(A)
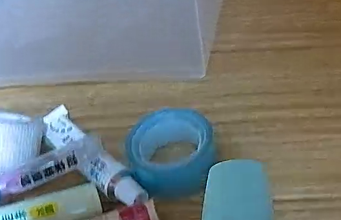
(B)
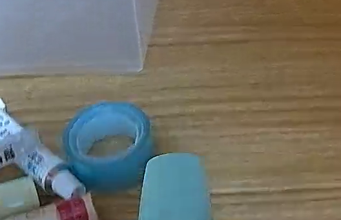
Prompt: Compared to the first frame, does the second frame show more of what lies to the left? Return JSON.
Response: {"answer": "no"}

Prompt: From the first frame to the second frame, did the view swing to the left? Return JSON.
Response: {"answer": "no"}

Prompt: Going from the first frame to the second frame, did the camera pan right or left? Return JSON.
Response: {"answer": "right"}

